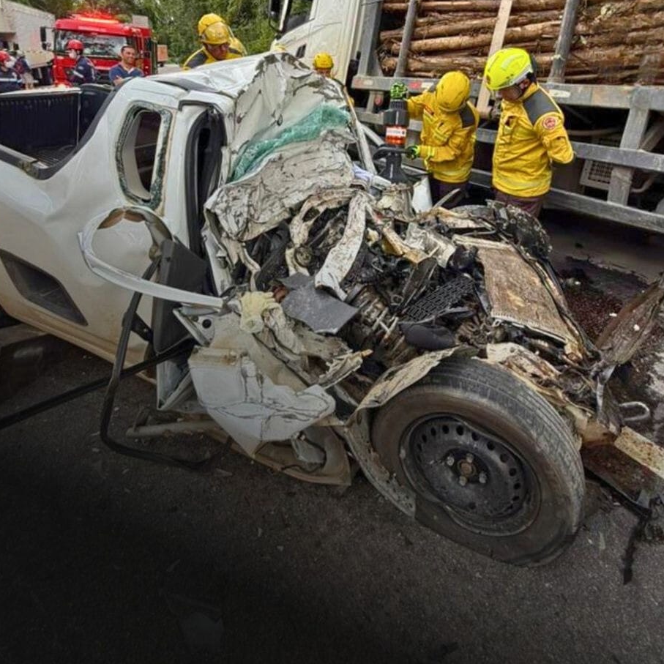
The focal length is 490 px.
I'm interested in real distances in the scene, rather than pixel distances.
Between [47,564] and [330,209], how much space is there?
1964 millimetres

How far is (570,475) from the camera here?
1.75 metres

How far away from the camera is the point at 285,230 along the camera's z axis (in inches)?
94.4

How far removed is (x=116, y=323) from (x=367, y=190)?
150cm

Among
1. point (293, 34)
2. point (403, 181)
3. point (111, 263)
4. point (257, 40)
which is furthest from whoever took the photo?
point (257, 40)

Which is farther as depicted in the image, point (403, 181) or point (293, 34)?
point (293, 34)

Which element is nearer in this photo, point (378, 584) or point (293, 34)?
point (378, 584)

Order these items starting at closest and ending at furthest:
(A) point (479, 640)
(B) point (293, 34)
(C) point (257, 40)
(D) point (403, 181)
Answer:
(A) point (479, 640) < (D) point (403, 181) < (B) point (293, 34) < (C) point (257, 40)

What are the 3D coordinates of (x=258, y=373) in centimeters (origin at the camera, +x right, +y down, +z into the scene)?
(-30, 16, 198)

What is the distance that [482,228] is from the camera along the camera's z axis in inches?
113

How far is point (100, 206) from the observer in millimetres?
2343

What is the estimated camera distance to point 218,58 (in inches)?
216

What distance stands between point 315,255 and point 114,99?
4.13ft

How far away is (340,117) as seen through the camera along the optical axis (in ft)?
10.1

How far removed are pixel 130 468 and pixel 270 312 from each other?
1.12 meters

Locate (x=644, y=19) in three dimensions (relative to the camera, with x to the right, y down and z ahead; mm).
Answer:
(2467, -2468, 3708)

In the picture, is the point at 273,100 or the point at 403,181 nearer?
the point at 273,100

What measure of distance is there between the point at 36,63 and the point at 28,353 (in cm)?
2065

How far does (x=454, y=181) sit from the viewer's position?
4683 mm

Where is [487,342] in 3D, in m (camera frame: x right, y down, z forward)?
(0.67, 0.04, 2.09)

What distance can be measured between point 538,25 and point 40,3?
49.7 metres

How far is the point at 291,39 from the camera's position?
680cm

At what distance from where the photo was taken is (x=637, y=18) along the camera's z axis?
3741mm
